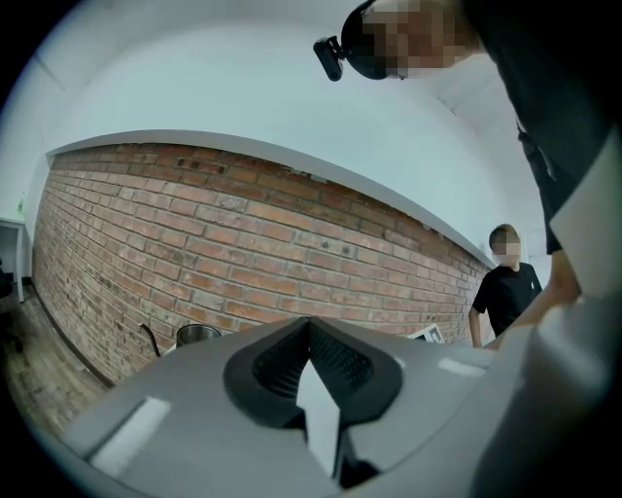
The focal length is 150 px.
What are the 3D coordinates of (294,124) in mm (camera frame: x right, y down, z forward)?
(-47, -377, 373)

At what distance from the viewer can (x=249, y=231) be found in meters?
0.47

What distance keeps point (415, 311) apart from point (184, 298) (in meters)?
0.99

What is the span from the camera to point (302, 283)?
1.627 ft

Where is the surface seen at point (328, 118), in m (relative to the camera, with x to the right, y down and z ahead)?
(0.060, -0.437, 0.398)

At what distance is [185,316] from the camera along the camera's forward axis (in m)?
0.40

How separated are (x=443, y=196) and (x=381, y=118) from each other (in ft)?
1.44

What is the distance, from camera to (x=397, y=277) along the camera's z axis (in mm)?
589

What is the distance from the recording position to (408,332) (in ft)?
1.96

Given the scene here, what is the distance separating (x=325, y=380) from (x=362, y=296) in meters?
0.51

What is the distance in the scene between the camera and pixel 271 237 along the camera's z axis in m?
0.48

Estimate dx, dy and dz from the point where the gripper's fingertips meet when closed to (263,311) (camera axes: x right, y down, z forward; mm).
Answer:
(-164, 162, 352)

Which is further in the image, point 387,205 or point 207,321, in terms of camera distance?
point 387,205

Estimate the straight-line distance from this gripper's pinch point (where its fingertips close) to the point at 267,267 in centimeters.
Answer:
39.3

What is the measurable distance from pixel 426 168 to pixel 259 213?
27.88 inches

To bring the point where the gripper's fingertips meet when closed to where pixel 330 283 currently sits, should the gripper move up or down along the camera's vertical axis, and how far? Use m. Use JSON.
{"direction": "down", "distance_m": 0.075}

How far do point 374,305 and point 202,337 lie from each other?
0.59m

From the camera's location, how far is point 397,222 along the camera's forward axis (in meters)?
0.60

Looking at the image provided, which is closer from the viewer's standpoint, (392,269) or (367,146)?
(367,146)

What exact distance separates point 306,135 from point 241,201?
0.984ft

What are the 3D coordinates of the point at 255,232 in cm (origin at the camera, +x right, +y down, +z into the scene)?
(-18.3, -5.0, 47.1)

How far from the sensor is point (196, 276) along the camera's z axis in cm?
41.8

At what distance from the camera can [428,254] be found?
0.65 m

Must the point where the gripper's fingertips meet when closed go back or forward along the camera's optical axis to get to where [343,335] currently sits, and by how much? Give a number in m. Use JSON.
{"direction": "back", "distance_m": 0.035}
